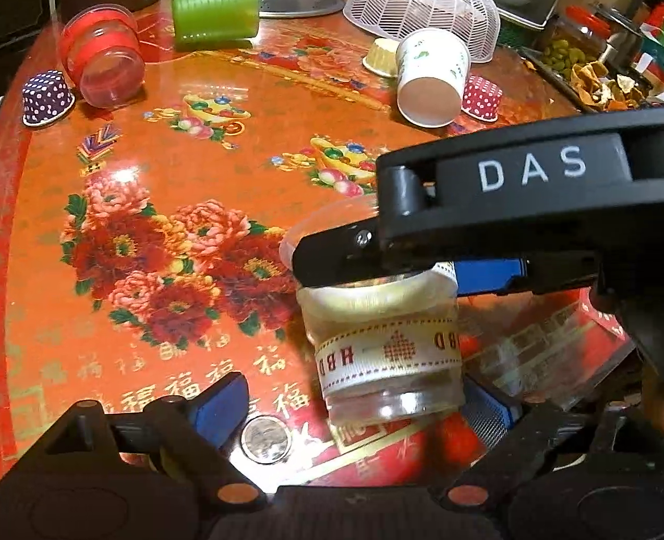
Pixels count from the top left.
**Question:** Does the green cup appear deeper in the image than the point at x=291, y=186? Format: JSON
**Answer:** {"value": true}

**Question:** At what distance from the camera does the point at x=110, y=257 appear? Give it in inches. Format: JSON
**Answer:** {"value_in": 7.3}

**Question:** Locate the worktop and estimate the distance from the camera (inches). Format: JSON
**Answer:** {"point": [154, 165], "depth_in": 9.0}

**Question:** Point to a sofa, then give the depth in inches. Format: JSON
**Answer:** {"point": null, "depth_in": null}

**Question:** Measure the point at x=563, y=307 to the coin at x=266, y=439, straight line. Give it in inches. Format: JSON
**Answer:** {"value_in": 8.1}

